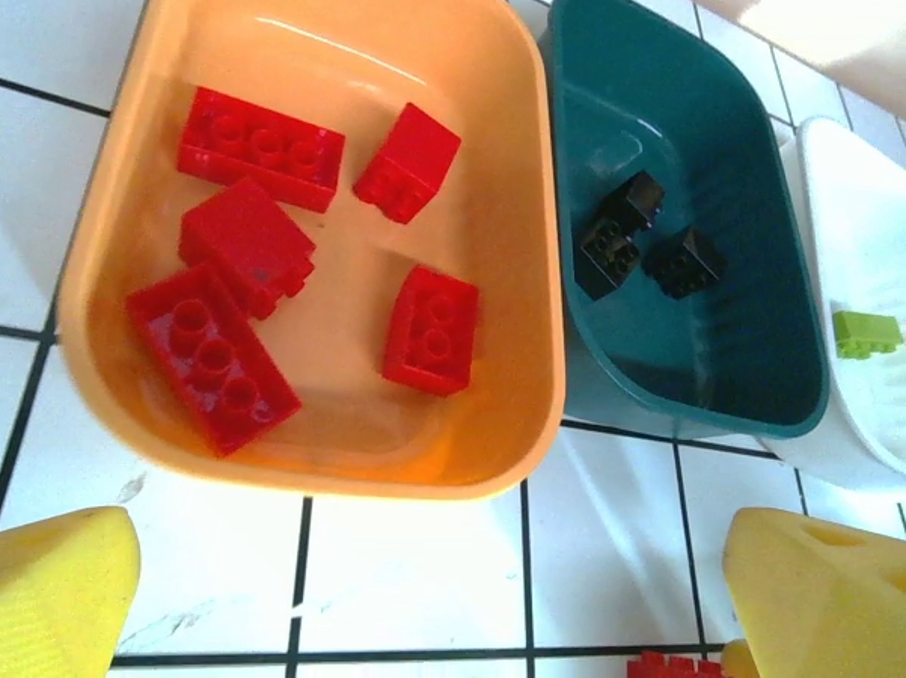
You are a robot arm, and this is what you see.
Q1. The orange tub @ (324, 38) sits on which side of the fingers, left or right?
A1. left

Q2. For alignment with the teal tub @ (722, 360), is a rightward move of the end effector required? True or false?
A2. True.

Q3. What forward distance along the tool axis separates the fingertips from the orange tub @ (324, 38), in m? Just the number.
A3. 0.264

Q4. Tell me whether the jaws would still fall short of the teal tub @ (722, 360) once pushed 0.1 m along their axis. True or false?
A4. True.

